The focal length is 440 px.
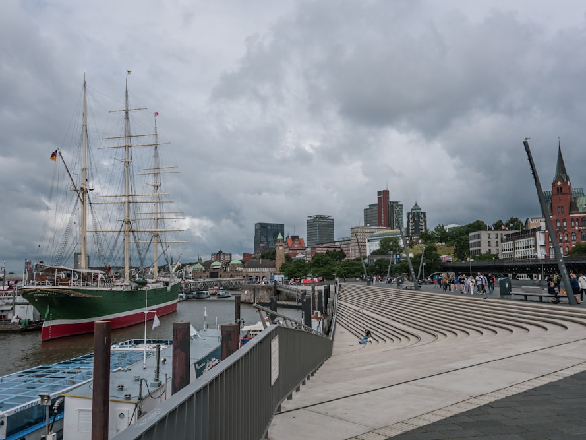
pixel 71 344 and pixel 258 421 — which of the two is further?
pixel 71 344

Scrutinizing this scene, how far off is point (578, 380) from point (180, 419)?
7236 mm

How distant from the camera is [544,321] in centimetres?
1740

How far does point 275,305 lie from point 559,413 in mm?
45180

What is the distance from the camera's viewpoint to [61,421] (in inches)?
543

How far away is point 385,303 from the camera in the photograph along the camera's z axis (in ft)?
135

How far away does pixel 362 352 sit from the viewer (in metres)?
19.5

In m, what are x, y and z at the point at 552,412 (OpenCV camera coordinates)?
(3.35, 2.49, 5.85)

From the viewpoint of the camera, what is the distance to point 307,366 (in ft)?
33.3

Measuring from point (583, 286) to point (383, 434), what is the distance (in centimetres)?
2340

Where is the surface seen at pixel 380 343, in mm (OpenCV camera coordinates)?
(4890, 6898, 25020)

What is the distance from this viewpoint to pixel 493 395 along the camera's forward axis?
6.75 metres

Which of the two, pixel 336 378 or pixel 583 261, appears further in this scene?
pixel 583 261

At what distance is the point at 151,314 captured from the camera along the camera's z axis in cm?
5965

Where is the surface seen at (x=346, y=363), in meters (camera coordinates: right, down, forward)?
(1.71, 4.59, 14.32)

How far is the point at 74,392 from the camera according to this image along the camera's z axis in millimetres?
13009

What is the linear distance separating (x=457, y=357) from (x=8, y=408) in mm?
12692

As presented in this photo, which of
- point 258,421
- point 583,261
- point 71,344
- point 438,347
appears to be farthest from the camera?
point 583,261

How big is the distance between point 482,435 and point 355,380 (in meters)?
4.07

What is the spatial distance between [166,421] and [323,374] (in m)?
8.73

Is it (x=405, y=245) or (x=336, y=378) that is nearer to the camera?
(x=336, y=378)

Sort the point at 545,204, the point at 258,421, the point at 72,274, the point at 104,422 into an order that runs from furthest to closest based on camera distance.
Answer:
the point at 72,274, the point at 545,204, the point at 104,422, the point at 258,421

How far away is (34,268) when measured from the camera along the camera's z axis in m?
47.3
